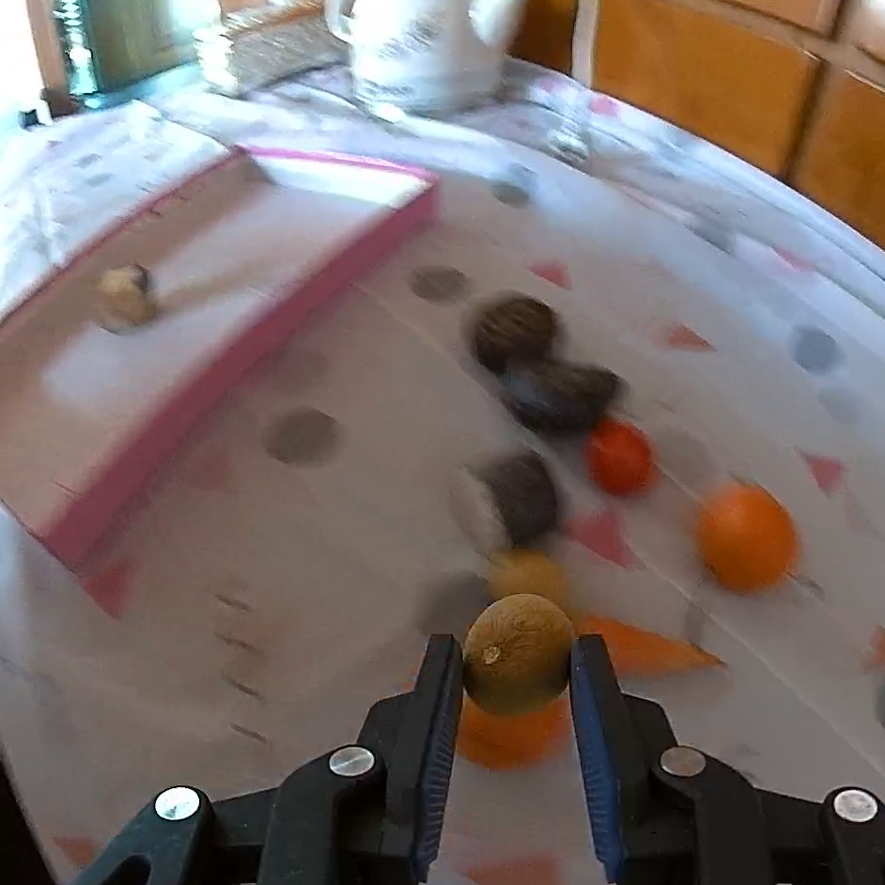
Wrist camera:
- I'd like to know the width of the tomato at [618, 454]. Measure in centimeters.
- Looks like 2.7 centimeters.
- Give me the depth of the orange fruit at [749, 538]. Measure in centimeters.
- Its depth is about 20.0 centimeters.
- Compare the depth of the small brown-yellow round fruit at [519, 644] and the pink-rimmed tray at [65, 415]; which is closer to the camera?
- Should be the small brown-yellow round fruit.
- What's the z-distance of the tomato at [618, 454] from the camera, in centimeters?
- That's 22.5 centimeters.
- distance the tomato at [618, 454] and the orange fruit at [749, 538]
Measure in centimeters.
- That's roughly 6.1 centimeters.
